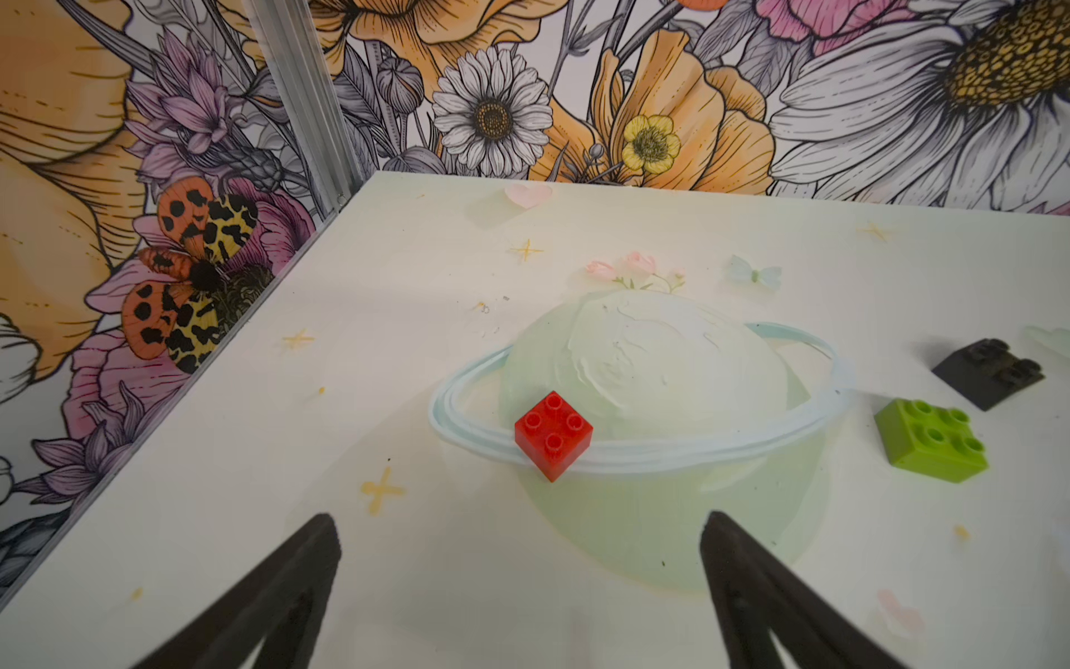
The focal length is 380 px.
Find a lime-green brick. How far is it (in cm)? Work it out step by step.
Location: (927, 435)
Edges: (924, 474), (939, 408)
Size in the image = √((939 - 924)² + (474 - 408)²) = 68 px
Real size ≈ 3.6 cm
Depth = focal length · real size / size in the image = 380 · 3.6 / 68 = 20.1 cm
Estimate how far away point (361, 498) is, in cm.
19.9
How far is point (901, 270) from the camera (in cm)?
31.6
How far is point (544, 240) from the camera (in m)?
0.347
